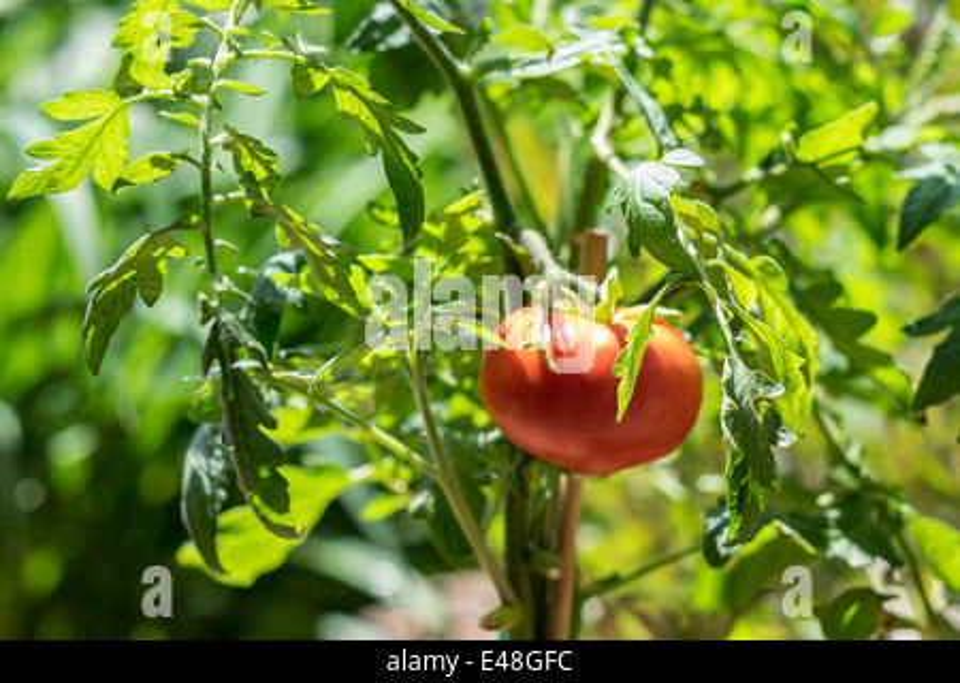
[INFO] spatial distance the green leaf located at [749, 445] to the tomato stem located at [455, 487]: 15.1 centimetres
[INFO] camera range gap the tomato stem located at [455, 487] over the green leaf located at [749, 445]: 10.8 centimetres
[INFO] sensor-to-spot at [440, 229] distance: 59.5 centimetres
[INFO] the red tomato camera distance: 56.2 centimetres
[INFO] the spot at [65, 167] depth (from camera): 54.3 centimetres
[INFO] distance from camera to the spot at [784, 97]: 80.2 centimetres
[INFO] the spot at [549, 346] distance from viewpoint: 56.5 centimetres
